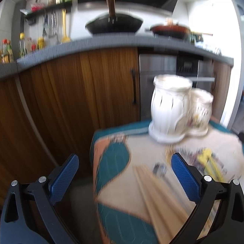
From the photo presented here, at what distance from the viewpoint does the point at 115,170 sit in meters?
0.222

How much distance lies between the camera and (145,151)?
0.859 feet

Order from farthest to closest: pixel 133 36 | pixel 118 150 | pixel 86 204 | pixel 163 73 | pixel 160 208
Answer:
pixel 86 204 → pixel 163 73 → pixel 133 36 → pixel 118 150 → pixel 160 208

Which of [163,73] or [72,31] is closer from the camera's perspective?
[163,73]

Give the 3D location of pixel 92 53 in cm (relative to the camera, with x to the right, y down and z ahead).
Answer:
(-10.3, -23.4, 33.9)

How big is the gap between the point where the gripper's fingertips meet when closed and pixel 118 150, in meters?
0.143

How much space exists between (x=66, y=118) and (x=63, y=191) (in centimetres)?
40.0

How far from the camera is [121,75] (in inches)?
16.28

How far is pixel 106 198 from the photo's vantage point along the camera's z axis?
0.560 feet

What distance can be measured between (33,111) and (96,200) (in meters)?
0.400

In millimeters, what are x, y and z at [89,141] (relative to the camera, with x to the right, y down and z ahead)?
(-148, 91, 511)

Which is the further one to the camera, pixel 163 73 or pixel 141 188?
pixel 163 73

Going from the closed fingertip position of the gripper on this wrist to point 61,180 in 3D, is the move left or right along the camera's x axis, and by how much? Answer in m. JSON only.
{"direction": "left", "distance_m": 0.047}

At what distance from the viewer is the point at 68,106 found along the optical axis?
1.319 feet

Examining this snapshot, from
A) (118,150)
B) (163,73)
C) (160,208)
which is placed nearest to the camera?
(160,208)

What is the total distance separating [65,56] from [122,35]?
0.207 m

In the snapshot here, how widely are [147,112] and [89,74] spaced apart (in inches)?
12.45

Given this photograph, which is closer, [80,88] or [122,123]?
[80,88]

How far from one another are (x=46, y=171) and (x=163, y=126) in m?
0.481

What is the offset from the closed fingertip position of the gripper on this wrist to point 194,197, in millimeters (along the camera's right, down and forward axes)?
(49, 18, -74)

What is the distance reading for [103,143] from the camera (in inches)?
11.60

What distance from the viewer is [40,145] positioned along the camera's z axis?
404 millimetres

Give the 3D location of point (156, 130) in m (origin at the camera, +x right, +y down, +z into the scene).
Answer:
(0.085, 0.021, 0.272)

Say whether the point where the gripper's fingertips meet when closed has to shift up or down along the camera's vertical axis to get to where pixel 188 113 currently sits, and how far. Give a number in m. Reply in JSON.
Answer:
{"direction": "up", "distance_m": 0.055}

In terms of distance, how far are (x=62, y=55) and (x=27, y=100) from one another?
214 mm

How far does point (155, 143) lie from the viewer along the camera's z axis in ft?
0.917

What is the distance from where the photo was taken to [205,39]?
0.754 m
